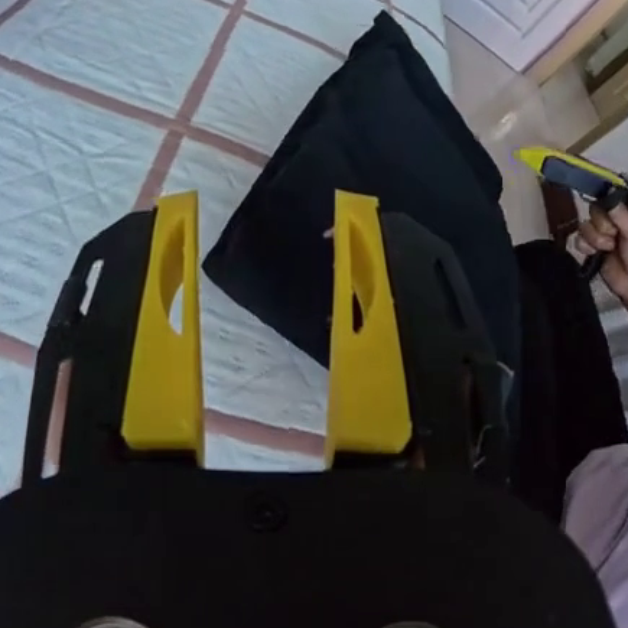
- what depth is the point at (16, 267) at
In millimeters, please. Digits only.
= 186
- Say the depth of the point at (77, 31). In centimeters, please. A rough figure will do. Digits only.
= 23
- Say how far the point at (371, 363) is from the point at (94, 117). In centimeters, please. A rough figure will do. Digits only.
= 26
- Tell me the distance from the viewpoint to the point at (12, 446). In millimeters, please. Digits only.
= 168
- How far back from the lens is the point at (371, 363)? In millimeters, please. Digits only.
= 81
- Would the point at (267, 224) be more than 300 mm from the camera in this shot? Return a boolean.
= false
